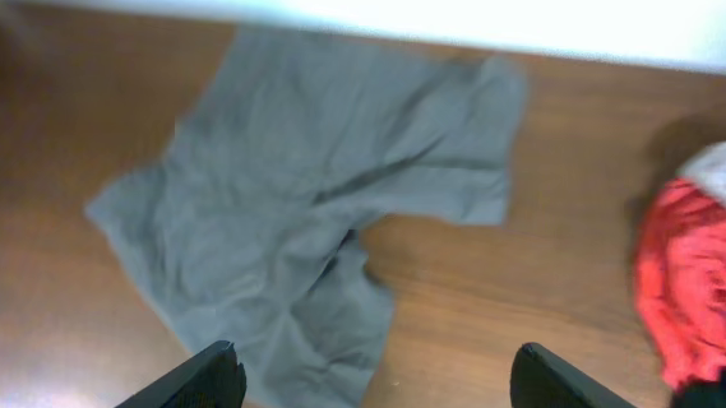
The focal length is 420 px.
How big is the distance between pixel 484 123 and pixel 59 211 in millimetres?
661

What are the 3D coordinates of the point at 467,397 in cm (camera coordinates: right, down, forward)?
(12.5, 23.1, 48.4)

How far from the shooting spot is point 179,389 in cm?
6.8

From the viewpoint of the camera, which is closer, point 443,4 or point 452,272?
point 452,272

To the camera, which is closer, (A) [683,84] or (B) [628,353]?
(B) [628,353]

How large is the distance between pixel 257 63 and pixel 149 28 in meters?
0.234

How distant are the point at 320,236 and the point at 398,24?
1.289 feet

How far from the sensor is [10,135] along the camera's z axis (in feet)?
2.333

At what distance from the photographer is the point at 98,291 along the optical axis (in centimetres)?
58.7

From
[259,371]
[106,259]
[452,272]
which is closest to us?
[259,371]

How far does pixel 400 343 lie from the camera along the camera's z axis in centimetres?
51.6

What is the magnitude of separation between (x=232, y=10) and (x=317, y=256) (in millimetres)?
501

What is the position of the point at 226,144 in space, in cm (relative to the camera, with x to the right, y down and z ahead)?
(-20.4, -8.8, 62.8)

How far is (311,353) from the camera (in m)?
0.477

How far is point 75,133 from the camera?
69.9cm

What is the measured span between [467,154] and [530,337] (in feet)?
0.855

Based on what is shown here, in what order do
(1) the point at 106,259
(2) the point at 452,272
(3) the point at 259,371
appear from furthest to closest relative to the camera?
1. (1) the point at 106,259
2. (2) the point at 452,272
3. (3) the point at 259,371

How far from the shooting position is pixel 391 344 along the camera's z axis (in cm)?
51.6

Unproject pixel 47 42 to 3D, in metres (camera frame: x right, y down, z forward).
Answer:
(-0.585, -0.300, 0.787)

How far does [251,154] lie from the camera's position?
2.021 ft

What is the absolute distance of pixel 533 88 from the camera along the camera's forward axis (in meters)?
0.634

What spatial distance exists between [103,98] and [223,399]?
788 mm

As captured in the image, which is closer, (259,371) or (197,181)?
(259,371)
